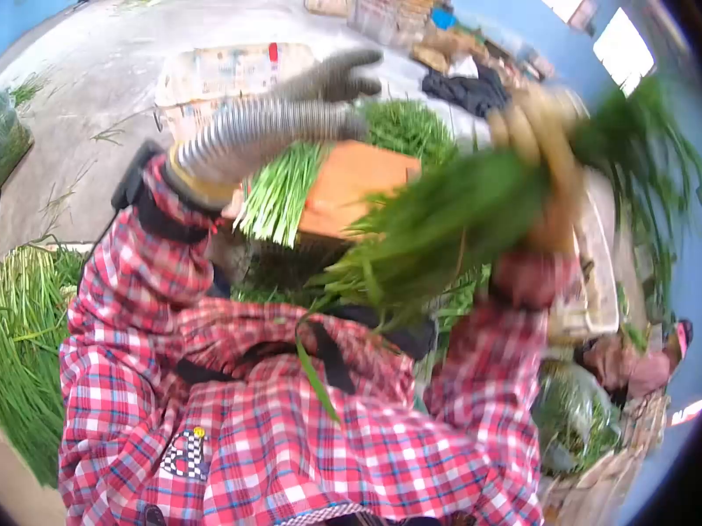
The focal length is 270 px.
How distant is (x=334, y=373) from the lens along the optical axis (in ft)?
1.06

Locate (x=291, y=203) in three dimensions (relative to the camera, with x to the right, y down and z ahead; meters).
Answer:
(-0.147, -0.150, 0.652)

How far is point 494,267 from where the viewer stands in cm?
22.9

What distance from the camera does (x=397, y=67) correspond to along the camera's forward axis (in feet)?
5.74

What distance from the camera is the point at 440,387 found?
286mm

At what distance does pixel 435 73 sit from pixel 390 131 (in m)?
1.35

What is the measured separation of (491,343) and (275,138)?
0.26 m

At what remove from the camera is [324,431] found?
0.624 feet

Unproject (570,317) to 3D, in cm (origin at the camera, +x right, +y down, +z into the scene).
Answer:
(79.9, 20.8, 71.5)

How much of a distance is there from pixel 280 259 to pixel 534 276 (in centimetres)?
77.3

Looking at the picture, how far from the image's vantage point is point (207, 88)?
91.7 centimetres

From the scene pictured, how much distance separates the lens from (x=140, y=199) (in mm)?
162

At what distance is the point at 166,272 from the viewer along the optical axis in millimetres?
181

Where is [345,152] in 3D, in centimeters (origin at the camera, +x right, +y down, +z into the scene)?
(-1.2, -33.0, 75.7)

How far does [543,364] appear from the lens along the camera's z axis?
2.849 feet

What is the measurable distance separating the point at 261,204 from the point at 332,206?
0.18 metres
